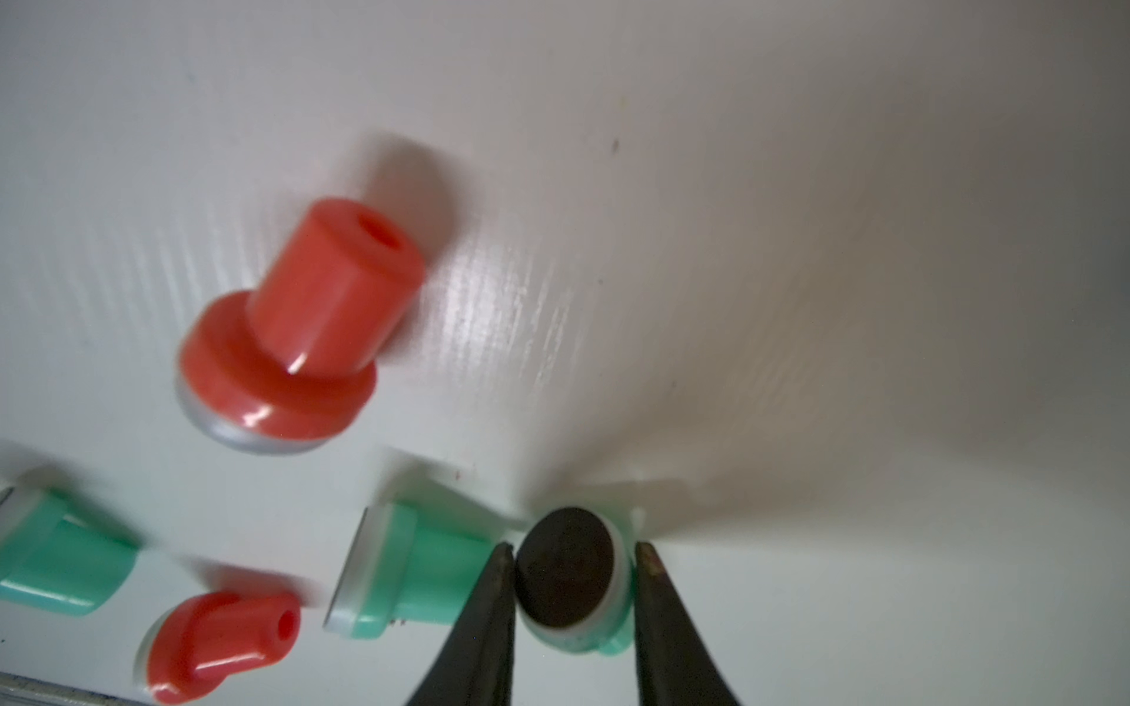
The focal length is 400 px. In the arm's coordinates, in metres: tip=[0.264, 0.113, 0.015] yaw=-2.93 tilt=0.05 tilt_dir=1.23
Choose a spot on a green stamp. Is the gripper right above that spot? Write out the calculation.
Green stamp: pixel (569, 575)
Going straight down, the gripper lands at: (577, 571)
Gap right in the image ≈ -0.002 m
Gap up in the image ≈ 0.006 m
Image right, in the arm's axes = (cos(yaw), sin(yaw)) = (cos(-2.93), sin(-2.93)) = (-0.978, -0.210)
Image up, in the arm's axes = (-sin(yaw), cos(yaw)) = (0.210, -0.978)
Move = gap right × image right + gap up × image up = -0.002 × (-0.978, -0.210) + 0.006 × (0.210, -0.978) = (0.003, -0.005) m
Target = tip + move = (0.264, 0.113) + (0.003, -0.005) = (0.267, 0.108) m
Length of the move = √(0.003² + (-0.005)²) = 0.006 m
Lined up (within 0.02 m)? 0.006 < 0.02, so yes
